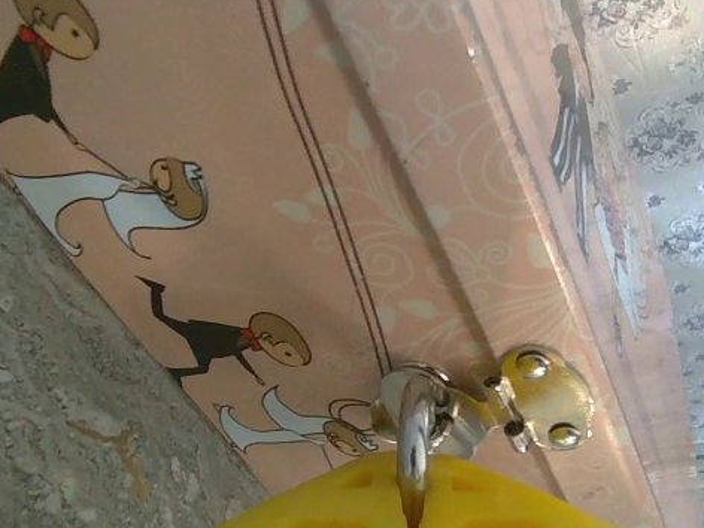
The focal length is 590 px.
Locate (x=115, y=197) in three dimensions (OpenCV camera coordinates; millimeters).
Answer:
(-39, -11, 99)

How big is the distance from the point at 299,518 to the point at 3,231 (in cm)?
7.4

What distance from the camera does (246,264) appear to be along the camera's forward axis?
3.85 inches

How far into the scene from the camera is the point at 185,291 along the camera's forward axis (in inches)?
4.28

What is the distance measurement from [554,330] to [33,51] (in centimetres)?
8.6

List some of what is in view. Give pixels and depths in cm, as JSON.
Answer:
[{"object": "padlock", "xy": [416, 434], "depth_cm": 7.8}]

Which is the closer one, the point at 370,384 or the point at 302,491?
the point at 302,491

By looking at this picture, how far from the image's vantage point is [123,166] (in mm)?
94

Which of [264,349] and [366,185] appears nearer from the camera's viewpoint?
[366,185]

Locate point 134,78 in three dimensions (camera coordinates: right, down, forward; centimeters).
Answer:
(-3.0, -2.6, 8.4)

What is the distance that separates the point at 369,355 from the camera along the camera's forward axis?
10.0 centimetres

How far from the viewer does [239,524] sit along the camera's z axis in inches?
2.75

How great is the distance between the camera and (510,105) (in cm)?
7.4

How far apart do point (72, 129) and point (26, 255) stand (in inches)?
1.13

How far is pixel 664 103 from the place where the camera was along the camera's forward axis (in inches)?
16.02

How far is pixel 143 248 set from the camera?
0.344 ft

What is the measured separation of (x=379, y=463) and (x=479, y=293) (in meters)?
0.03
